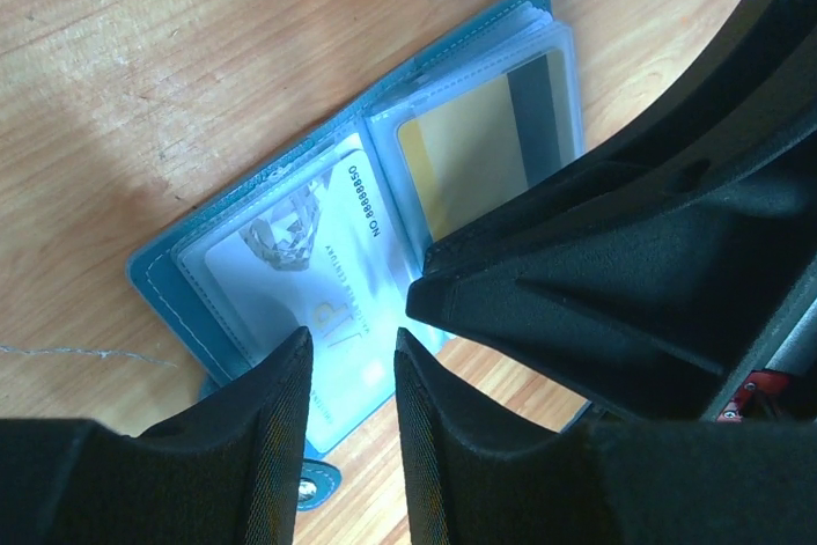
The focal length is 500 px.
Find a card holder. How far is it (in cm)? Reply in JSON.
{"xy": [297, 252], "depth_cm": 14.1}
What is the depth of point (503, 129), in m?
0.16
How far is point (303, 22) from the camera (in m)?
0.13
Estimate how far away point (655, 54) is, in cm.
22.8
